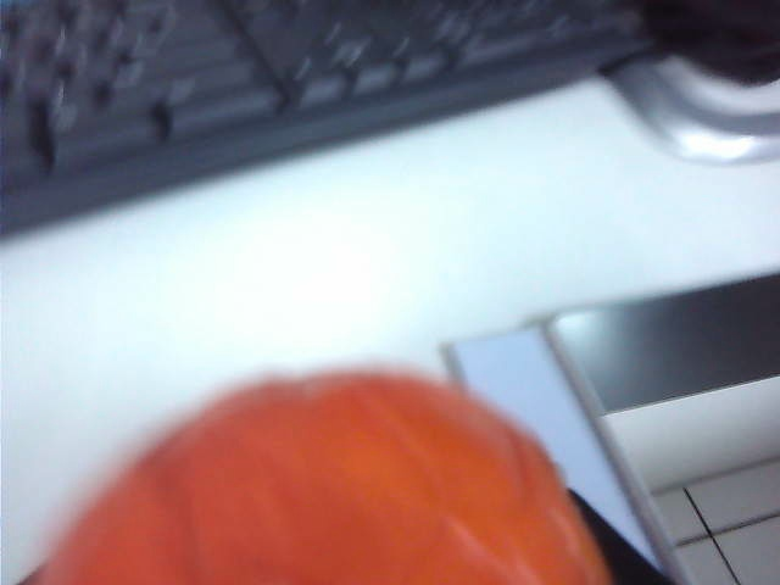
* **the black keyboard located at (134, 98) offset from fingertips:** left 7.6 cm, up 4.8 cm, forward 11.8 cm
